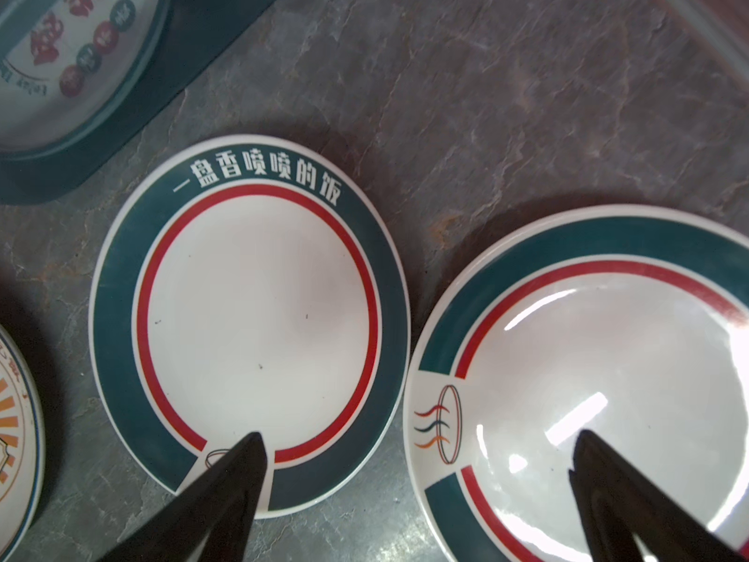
[request] How far apart sideways are the gripper tips and the HAO SHI plate located at [249, 314], and in what direction? No need to be exact.
[reply] 9 cm left.
[request] What's the forward offset of the HAO SHI plate located at [249, 314] from the fingertips along the tool axis? No need to be exact.
[reply] About 9 cm.
